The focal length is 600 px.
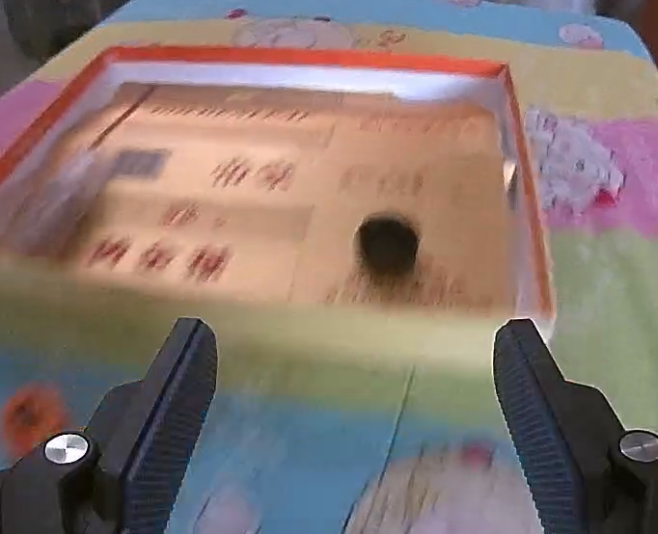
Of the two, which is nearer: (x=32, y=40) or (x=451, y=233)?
(x=451, y=233)

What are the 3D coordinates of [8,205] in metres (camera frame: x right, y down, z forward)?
(-0.191, -0.030, 0.316)

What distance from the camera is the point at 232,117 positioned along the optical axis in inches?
14.98

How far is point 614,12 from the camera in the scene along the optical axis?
4.744 ft

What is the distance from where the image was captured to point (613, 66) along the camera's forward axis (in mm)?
446

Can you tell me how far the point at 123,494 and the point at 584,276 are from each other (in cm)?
25.8

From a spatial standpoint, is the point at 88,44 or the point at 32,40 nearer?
the point at 88,44

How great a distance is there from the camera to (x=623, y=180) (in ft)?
1.090

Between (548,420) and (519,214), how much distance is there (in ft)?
0.729

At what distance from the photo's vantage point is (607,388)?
231 millimetres

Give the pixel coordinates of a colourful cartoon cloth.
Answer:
(641,171)

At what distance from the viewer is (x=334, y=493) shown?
0.677 ft

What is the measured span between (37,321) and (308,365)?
132 millimetres

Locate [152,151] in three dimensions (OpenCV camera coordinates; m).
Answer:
(-0.109, -0.068, 0.350)

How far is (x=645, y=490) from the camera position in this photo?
0.219ft

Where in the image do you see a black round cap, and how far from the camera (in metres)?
(386, 244), 0.280 metres

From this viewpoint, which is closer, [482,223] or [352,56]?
[482,223]

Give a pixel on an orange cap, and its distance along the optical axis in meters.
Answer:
(24,413), 0.214 meters

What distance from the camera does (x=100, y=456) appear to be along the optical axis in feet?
0.253

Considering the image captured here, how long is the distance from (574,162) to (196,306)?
0.808ft

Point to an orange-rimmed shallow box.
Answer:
(511, 133)
